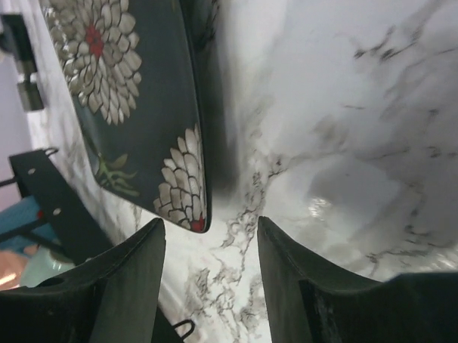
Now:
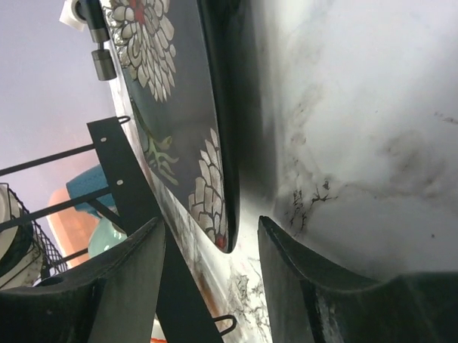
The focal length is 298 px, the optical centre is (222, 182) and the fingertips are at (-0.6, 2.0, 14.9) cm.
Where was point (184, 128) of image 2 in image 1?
[143, 143]
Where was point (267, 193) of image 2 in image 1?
[229, 182]
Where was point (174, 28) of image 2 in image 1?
[142, 59]
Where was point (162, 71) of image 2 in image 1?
[120, 96]
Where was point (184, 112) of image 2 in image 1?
[145, 130]
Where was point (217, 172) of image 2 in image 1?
[184, 173]
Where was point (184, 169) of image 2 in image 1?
[144, 180]
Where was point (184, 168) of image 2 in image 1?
[144, 180]
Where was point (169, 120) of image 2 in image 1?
[125, 140]
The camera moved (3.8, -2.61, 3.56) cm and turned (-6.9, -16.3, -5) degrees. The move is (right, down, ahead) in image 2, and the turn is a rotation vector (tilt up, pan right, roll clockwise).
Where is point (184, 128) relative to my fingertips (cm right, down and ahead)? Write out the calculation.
Same point in image 1: (143, 143)
Lens distortion: small
Corrected for the turn = (143, 143) rotated by (6.9, 16.3, 5) degrees = (234, 104)
Shift in x = 234 - 184 = 50 px
Pixels from centre = 234 - 222 = 12 px
Depth = (focal length * move right - pixels from centre * move ahead) / shift = (298 * 3.8 - 12 * 3.56) / 50 = (1132.4 - 42.72) / 50 = 1089.68 / 50 = 21.8 cm
Right of the camera = (x - centre x) * depth / focal length = (184 - 222) * 21.8 / 298 = -2.8 cm
Down from the camera = (y - centre y) * depth / focal length = (128 - 182) * 21.8 / 298 = -4.0 cm
Offset = (right, down, depth) - fingertips = (-2.8, -4.0, 21.8) - (-0.6, 2.0, 14.9) = (-2.2, -6.0, 6.9) cm
If I closed now, would that point be between the fingertips? no
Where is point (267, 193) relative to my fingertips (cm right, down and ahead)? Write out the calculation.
Same point in image 1: (229, 182)
Lens distortion: small
Corrected for the turn = (229, 182) rotated by (6.9, 16.3, 5) degrees = (319, 149)
Shift in x = 319 - 267 = 52 px
Pixels from centre = 319 - 222 = 97 px
Depth = (focal length * move right - pixels from centre * move ahead) / shift = (298 * 3.8 - 97 * 3.56) / 52 = (1132.4 - 345.32) / 52 = 787.08 / 52 = 15.1 cm
Right of the camera = (x - centre x) * depth / focal length = (267 - 222) * 15.1 / 298 = 2.3 cm
Down from the camera = (y - centre y) * depth / focal length = (193 - 182) * 15.1 / 298 = 0.6 cm
Offset = (right, down, depth) - fingertips = (2.3, 0.6, 15.1) - (-0.6, 2.0, 14.9) = (2.9, -1.4, 0.2) cm
If I closed now, would that point be between the fingertips? maybe
